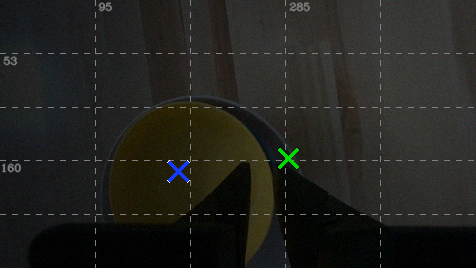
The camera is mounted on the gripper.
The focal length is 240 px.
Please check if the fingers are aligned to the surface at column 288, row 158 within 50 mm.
yes
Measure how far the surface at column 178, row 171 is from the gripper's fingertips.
99 mm
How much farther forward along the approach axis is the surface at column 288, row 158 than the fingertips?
55 mm
